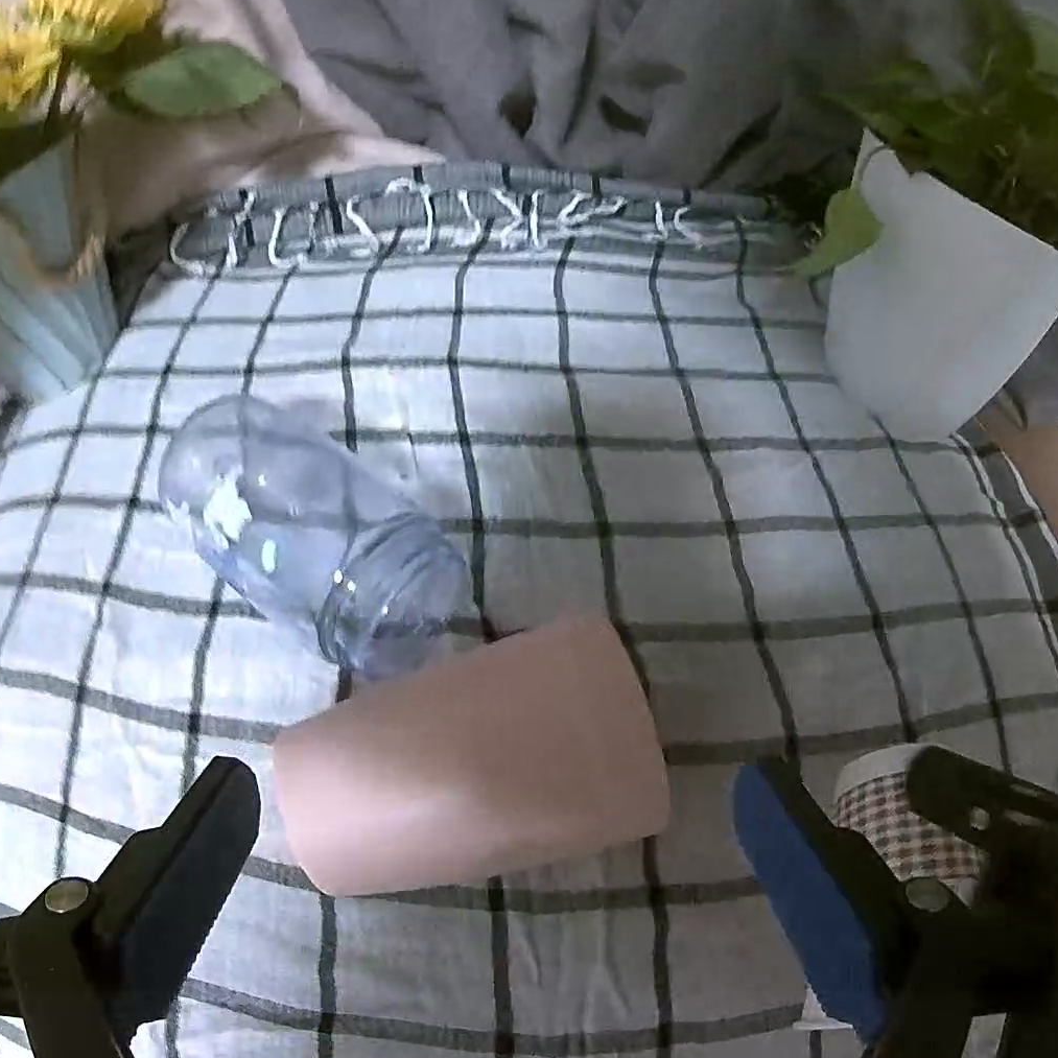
In photo terms, if a rope tied to the sunflower pot at (7, 273) is pulled leftwards, does the sunflower pot at (7, 273) move away from the centre or toward the centre?
away from the centre
Viewing this photo the right way up, on which side of the white planter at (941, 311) does the pink cup appear: right or left?
left
Which side of the frame should the arm head for if it wants to touch the sunflower pot at (7, 273): left or right?
left
If you removed whichever of the pink cup or the white planter is further right in the image, which would remain?
the pink cup
With one ping from a sonar on the camera, would it pick up the echo off the pink cup after the one off the white planter?
no
